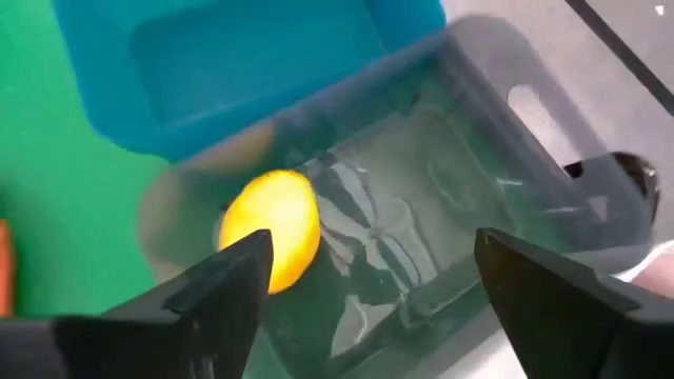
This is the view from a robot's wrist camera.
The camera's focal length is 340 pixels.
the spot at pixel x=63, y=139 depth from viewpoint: 22.3 cm.
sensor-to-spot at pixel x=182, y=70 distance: 24.2 cm.
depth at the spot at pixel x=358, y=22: 26.5 cm.
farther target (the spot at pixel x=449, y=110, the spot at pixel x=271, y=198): The spot at pixel x=449, y=110.
